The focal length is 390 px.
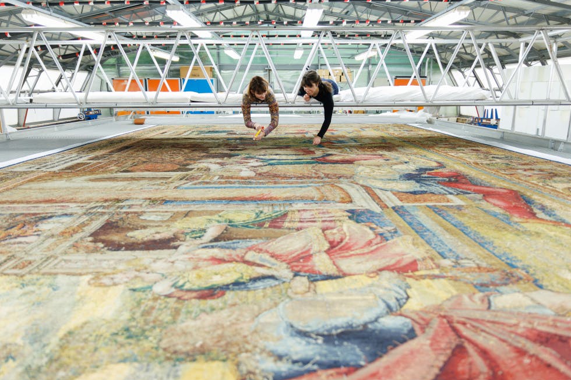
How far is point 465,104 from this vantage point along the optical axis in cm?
545

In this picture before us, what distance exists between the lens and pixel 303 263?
5.93ft

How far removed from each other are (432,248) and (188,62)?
1960 centimetres

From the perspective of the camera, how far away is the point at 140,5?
443 inches

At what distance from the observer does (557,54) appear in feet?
46.4

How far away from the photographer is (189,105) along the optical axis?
5.38m

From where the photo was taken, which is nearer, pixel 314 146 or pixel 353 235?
pixel 353 235

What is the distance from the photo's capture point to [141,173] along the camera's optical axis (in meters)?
3.84

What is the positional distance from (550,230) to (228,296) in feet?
6.03

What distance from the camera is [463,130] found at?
7.85m

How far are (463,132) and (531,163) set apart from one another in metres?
3.63

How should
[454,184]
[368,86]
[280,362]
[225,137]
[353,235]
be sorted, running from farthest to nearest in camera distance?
[225,137]
[368,86]
[454,184]
[353,235]
[280,362]

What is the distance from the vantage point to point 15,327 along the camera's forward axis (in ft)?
4.41

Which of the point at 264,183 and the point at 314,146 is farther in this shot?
the point at 314,146

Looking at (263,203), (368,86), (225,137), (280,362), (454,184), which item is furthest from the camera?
(225,137)

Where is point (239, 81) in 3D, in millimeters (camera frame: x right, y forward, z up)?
(-2308, 19696, 5415)

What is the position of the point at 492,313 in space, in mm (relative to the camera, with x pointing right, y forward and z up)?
(730, 1377, -437)

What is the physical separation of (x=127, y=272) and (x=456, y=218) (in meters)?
1.87

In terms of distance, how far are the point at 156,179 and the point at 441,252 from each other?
261 centimetres

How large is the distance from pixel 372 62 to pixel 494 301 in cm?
1976

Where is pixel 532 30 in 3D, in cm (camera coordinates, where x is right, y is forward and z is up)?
(340, 542, 221)

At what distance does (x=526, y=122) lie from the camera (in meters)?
9.85

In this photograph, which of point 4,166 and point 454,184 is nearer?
point 454,184
